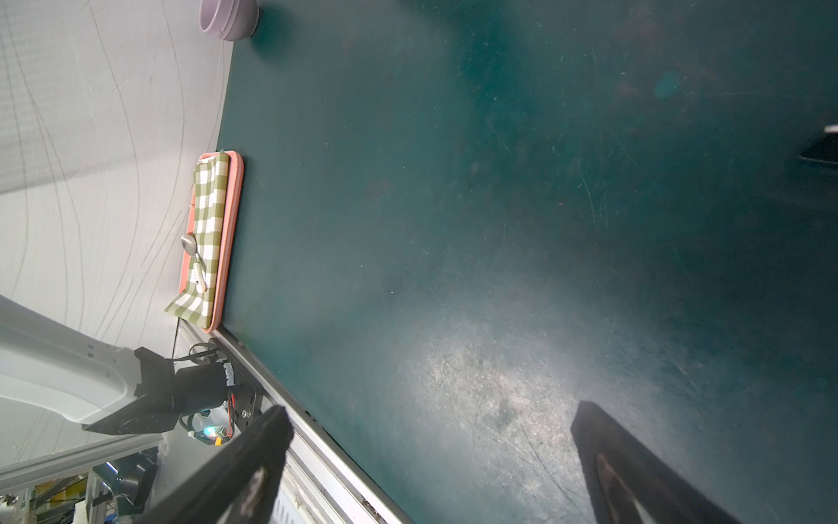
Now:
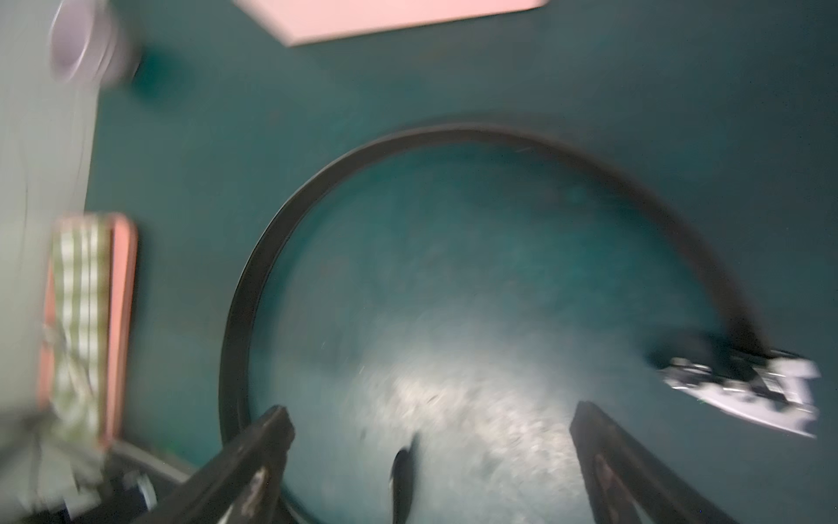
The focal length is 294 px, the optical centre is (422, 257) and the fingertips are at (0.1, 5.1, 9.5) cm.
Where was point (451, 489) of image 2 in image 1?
[462, 430]
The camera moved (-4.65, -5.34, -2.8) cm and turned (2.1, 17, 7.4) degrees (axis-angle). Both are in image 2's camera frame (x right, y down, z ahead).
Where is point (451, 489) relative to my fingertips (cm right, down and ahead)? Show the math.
Same point in image 1: (462, 430)
Lens distortion: small
Corrected for the turn = (462, 430) rotated by (-2.1, -17, -7.4) degrees = (397, 442)
Disparity in x = 397 − 451 = -54 px
Pixels from centre = 397 − 422 = -25 px
Depth = (focal length × move right − pixels from centre × move ahead) / disparity = (294 × (-4.65) − (-25) × (-2.8)) / (-54) = (-1367.1 − 70) / (-54) = -1437.1 / (-54) = 26.6 cm
Right of the camera ≈ 2.5 cm
Down from the camera ≈ 19.6 cm
From the fingertips = (right, down, depth) − fingertips = (2.5, 19.6, 26.6) − (0.1, 5.1, 9.5) = (2.4, 14.5, 17.1) cm
Would the fingertips close on that exact spot? no
